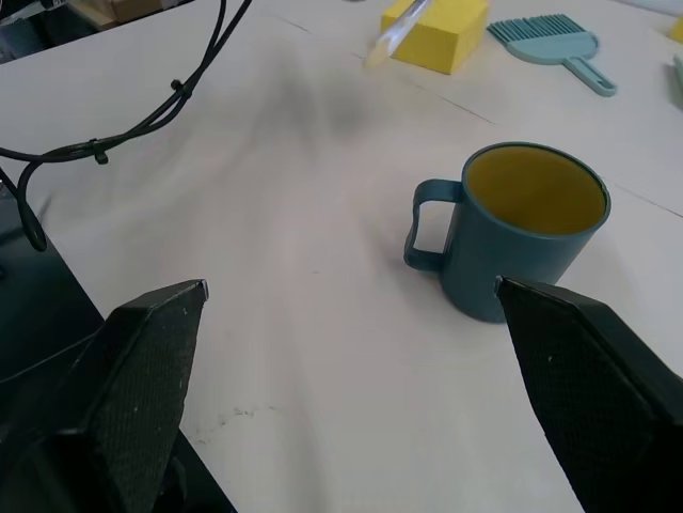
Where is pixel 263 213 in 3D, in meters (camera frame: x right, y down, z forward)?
(-0.060, -0.036, 0.351)

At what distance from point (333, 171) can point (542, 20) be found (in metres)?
0.420

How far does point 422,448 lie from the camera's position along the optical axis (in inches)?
9.28

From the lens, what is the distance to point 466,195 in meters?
0.230

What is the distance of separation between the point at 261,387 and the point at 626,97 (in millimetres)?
503

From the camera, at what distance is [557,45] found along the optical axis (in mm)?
526

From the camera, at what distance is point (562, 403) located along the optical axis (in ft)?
0.243

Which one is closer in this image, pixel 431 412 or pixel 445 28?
pixel 431 412

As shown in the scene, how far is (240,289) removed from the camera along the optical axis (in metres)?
0.304

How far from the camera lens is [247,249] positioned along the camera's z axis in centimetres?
32.7

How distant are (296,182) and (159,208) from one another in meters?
0.119

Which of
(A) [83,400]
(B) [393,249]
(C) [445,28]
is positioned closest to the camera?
(A) [83,400]

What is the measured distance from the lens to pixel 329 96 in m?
0.452

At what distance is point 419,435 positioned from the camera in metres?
0.240

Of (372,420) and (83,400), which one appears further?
(372,420)

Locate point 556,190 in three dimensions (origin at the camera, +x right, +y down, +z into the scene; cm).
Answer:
(13.9, -4.1, 26.0)

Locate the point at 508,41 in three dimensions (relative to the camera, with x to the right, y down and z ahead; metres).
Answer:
(0.223, -0.276, 0.532)

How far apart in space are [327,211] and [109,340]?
0.950ft

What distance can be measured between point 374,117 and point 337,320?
243mm

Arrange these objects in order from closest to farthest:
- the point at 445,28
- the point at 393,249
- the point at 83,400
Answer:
the point at 83,400 < the point at 393,249 < the point at 445,28

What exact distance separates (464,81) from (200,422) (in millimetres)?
446

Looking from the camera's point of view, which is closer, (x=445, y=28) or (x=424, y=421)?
(x=424, y=421)

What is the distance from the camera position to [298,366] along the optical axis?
26.7 cm
